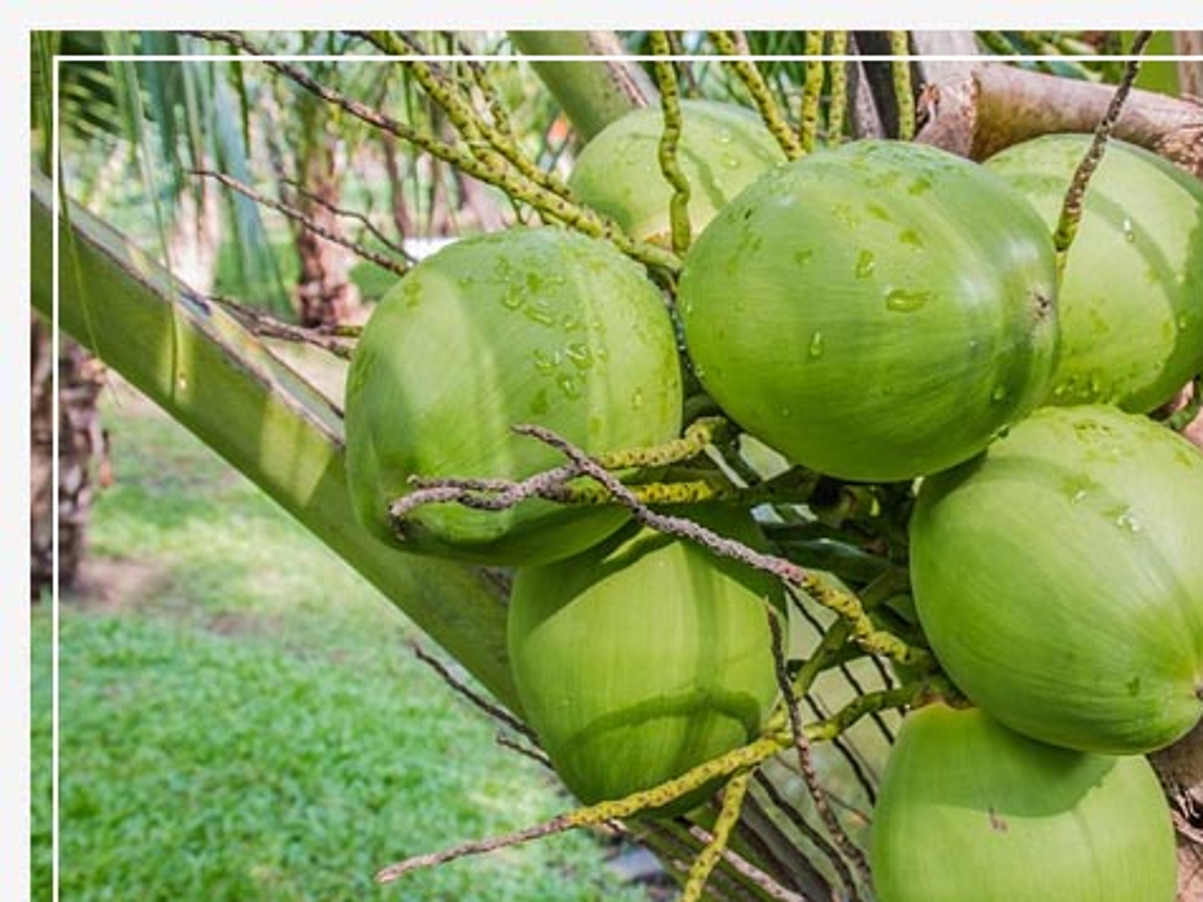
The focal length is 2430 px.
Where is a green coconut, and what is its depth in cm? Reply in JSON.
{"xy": [873, 309], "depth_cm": 131.8}
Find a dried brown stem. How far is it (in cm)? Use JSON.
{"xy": [1065, 107], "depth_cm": 161.2}
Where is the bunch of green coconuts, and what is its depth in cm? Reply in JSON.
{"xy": [908, 405], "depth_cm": 131.9}
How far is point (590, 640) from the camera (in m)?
1.402
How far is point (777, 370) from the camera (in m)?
1.327
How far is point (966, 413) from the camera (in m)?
1.327
